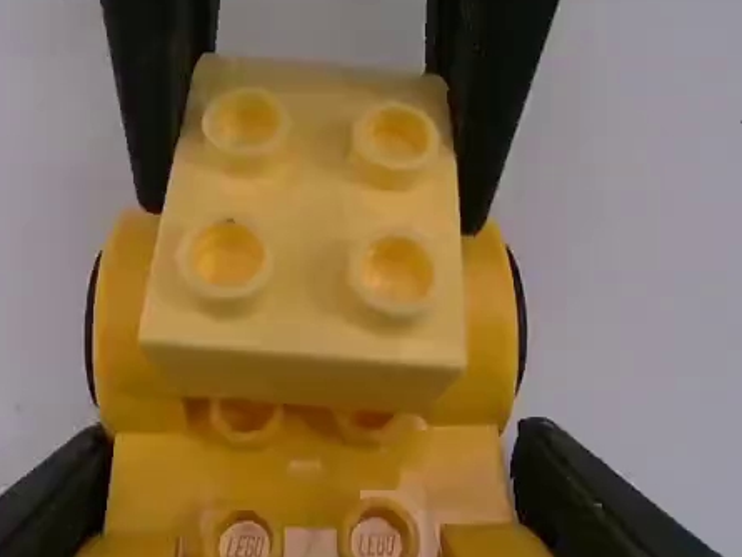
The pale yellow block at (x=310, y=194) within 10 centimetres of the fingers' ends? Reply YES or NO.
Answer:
YES.
